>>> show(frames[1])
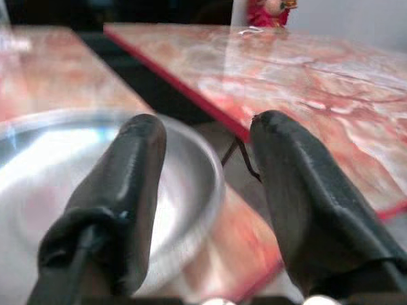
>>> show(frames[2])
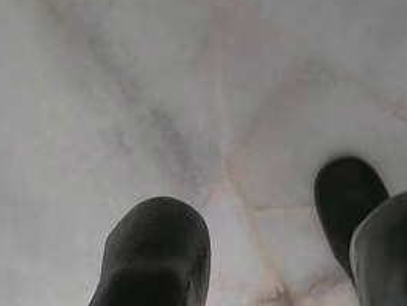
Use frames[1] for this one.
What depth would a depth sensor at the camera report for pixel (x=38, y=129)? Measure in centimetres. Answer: Roughly 22.8 cm.
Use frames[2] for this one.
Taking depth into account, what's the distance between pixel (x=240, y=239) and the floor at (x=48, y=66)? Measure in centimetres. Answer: roughly 23.5 cm
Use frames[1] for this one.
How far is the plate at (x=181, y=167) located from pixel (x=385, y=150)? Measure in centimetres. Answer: Around 25.4 cm.
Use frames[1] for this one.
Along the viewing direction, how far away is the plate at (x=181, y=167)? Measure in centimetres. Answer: Its depth is about 21.3 cm.
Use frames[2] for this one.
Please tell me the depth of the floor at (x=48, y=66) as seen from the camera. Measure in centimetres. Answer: Approximately 58.6 cm.
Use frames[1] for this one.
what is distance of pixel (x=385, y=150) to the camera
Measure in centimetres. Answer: Maybe 31.8 cm.
